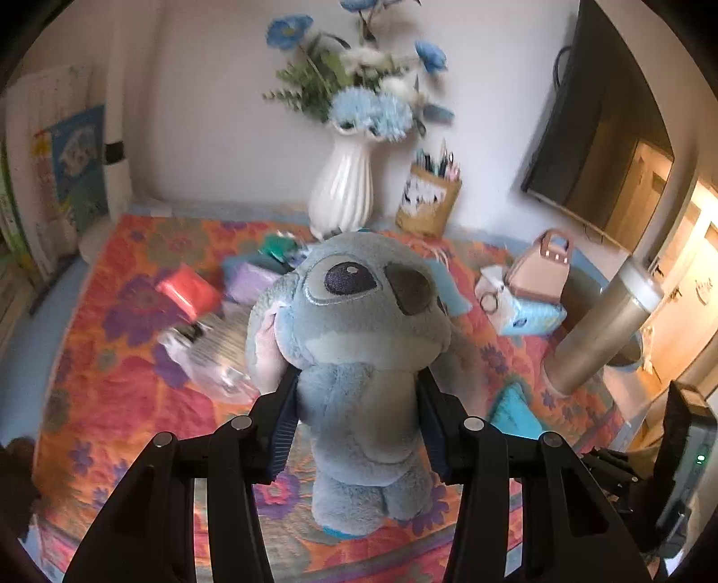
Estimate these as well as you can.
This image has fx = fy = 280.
* **point-to-point distance the plush toy at pixel (359, 359)–point (345, 506):** 6 centimetres
* **real distance point (552, 428) to point (585, 337):** 12 centimetres
* **nearest to cam (point (345, 506)|point (552, 428)):** point (345, 506)
* **point (585, 337) distance to camera:** 24 centimetres
* **the plush toy at pixel (359, 359) depth estimate:** 10 centimetres
* **distance between point (325, 492) and point (209, 246):** 34 centimetres
* **point (325, 492) depth value:** 9 centimetres
